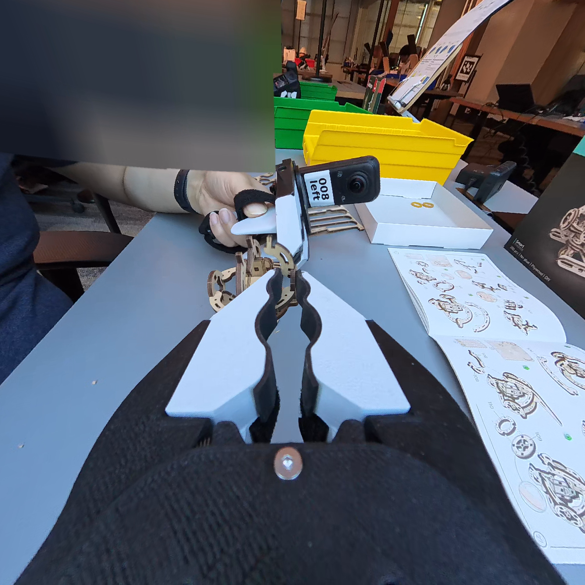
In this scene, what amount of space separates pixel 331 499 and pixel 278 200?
0.597ft

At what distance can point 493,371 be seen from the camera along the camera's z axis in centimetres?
20.6

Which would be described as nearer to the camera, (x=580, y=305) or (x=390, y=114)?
(x=580, y=305)

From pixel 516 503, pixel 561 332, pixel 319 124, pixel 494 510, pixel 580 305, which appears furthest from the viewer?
pixel 319 124

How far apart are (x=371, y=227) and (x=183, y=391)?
346 millimetres

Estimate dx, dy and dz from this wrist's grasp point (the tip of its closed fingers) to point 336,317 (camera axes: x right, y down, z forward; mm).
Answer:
(19, 23, -57)

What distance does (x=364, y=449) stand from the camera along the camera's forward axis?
0.052 m

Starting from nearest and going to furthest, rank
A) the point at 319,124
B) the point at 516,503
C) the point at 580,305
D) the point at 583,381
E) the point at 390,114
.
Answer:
the point at 516,503 → the point at 583,381 → the point at 580,305 → the point at 319,124 → the point at 390,114

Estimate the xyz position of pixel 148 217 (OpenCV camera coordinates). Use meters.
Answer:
(-1.016, -0.528, 1.733)

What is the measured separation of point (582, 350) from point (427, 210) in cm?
30.3

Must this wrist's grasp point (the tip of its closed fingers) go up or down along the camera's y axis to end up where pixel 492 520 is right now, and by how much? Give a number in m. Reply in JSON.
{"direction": "down", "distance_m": 0.055}

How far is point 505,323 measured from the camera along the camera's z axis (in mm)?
249

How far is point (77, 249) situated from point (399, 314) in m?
0.520

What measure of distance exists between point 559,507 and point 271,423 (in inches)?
7.26

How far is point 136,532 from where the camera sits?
42mm

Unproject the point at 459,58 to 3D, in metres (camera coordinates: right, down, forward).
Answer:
(2.578, -3.616, 3.786)

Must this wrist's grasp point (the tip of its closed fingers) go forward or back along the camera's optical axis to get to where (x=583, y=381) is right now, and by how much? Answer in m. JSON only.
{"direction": "forward", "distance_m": 0.051}

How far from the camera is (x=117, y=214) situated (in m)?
1.706

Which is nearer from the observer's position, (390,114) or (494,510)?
(494,510)

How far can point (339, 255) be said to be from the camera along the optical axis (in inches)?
13.07

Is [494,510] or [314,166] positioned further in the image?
[314,166]

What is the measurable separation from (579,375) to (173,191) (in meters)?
0.469

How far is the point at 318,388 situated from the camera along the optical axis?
0.229 feet

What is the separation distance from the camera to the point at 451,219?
42.9cm

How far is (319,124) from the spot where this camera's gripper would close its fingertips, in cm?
58.3

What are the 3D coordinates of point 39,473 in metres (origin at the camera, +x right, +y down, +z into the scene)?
(-0.150, 0.108, 0.146)

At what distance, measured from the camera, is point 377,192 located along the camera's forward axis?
0.259 meters
